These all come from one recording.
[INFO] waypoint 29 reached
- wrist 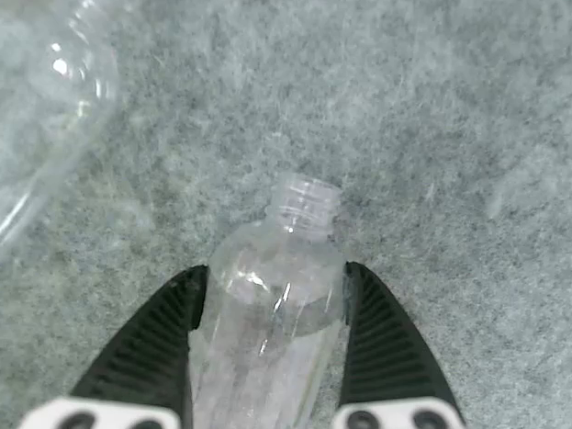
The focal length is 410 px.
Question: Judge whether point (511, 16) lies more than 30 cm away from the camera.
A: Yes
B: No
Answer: B

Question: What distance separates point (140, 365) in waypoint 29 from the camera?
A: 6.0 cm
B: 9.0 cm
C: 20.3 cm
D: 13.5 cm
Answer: B

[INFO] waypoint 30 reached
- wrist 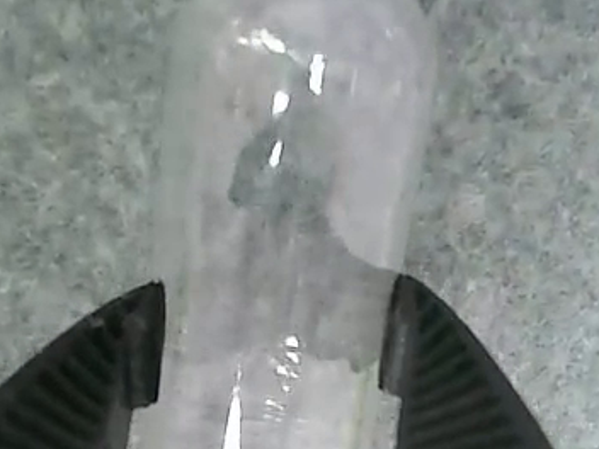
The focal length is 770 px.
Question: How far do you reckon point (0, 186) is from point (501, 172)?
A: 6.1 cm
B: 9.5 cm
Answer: B

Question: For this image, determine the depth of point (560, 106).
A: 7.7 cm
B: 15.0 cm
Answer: B

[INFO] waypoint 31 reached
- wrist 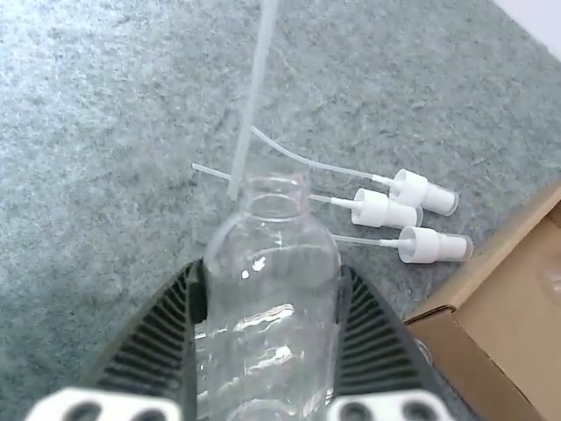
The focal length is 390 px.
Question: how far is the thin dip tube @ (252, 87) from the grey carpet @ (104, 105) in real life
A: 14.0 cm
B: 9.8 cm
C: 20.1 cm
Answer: B

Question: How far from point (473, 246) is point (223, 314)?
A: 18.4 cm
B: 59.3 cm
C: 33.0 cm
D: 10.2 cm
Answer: A

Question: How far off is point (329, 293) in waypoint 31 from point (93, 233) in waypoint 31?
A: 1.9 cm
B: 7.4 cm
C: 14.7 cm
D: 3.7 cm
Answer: C

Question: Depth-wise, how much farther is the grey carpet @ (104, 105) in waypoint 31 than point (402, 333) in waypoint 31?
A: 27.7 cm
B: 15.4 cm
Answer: B

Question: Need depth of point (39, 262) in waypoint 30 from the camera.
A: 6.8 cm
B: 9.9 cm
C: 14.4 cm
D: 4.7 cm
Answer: C

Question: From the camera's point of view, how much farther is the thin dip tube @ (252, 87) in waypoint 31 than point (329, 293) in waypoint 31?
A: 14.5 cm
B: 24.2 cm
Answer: A

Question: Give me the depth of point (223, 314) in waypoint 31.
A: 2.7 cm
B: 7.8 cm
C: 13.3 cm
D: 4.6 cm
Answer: C

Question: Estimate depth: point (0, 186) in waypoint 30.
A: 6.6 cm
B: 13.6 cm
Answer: B

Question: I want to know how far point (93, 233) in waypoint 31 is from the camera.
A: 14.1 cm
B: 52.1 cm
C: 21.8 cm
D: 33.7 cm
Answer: C

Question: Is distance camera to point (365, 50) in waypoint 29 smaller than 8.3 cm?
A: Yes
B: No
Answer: B

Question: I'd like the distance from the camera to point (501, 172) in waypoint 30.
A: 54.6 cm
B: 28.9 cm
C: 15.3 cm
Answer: C

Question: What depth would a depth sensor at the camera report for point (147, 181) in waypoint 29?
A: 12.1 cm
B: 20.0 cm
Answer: A

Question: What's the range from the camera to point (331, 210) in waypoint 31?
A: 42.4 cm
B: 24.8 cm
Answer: B

